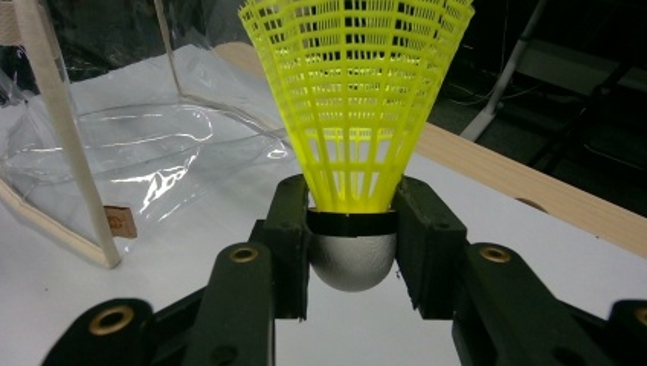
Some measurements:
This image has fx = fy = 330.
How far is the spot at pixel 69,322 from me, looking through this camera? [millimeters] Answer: about 231mm
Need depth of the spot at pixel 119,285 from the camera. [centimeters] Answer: about 25.2cm
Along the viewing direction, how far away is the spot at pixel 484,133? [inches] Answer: about 57.1in
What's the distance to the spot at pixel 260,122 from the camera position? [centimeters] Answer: about 39.0cm
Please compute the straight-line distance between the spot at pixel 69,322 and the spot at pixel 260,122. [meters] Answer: about 0.254m
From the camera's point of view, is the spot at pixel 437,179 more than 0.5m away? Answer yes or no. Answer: no
